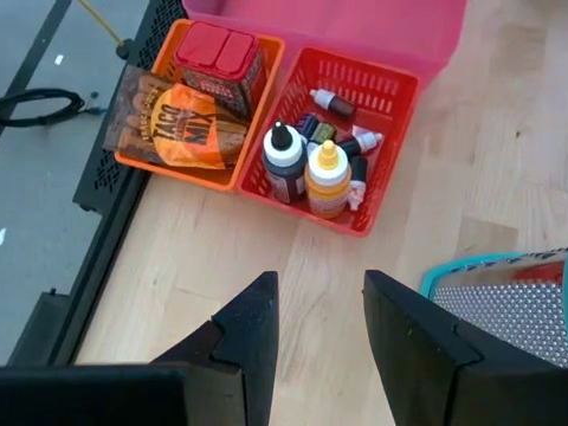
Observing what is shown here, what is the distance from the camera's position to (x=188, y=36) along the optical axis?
0.32 m

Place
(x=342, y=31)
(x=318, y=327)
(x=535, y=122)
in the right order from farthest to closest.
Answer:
(x=342, y=31) → (x=535, y=122) → (x=318, y=327)

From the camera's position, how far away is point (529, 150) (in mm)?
353

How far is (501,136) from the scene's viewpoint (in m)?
0.36

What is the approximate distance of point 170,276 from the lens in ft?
1.16

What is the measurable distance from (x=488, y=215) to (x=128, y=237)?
33.3 centimetres

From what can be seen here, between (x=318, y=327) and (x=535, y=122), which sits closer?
(x=318, y=327)

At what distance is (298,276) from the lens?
13.47 inches

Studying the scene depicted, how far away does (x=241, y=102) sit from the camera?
345mm

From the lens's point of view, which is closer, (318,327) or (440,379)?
(440,379)

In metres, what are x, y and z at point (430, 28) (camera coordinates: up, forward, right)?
(0.188, 0.390, 0.149)

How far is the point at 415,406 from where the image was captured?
2.90 inches

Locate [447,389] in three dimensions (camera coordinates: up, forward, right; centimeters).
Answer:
(-2.9, 6.1, 2.7)

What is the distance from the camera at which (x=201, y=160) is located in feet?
1.13

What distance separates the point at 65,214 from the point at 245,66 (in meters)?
1.22

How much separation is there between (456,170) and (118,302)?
33.4 centimetres

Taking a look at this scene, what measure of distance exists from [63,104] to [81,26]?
380 millimetres

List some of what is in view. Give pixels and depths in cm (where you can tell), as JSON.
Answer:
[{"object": "red basket", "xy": [393, 88], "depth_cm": 34.0}, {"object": "orange tray", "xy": [195, 176]}]
